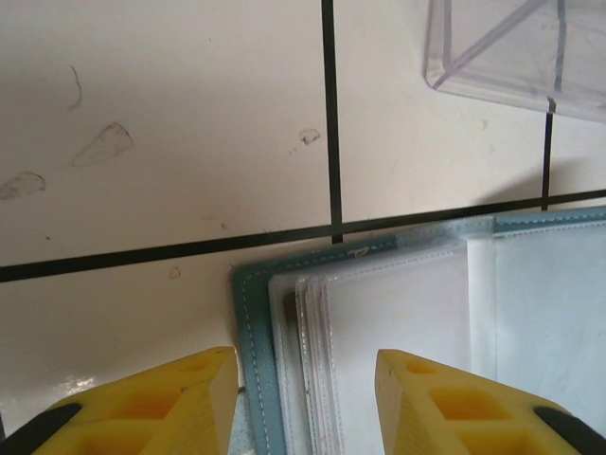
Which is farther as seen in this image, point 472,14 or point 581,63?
point 581,63

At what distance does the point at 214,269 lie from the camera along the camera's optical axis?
11.0 cm

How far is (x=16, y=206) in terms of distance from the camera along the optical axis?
0.09 meters

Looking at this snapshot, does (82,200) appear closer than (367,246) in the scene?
Yes

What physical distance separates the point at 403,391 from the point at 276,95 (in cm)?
8.4

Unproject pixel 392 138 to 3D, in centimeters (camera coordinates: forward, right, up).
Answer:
(12.6, 3.1, 3.1)

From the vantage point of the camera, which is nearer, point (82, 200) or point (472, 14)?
point (82, 200)

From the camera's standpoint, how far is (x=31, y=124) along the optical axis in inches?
3.49

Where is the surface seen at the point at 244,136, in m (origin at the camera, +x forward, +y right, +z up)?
(0.108, -0.016, 0.027)

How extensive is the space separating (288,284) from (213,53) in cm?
6.8

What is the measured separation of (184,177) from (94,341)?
0.05 meters

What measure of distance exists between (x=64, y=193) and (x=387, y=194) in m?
0.10

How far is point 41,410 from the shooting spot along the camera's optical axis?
0.323ft

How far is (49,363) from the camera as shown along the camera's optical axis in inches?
3.84

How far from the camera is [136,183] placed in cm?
9.9

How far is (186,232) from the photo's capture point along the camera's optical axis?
106 mm

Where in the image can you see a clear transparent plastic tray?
(502, 57)

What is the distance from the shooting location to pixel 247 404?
0.12m
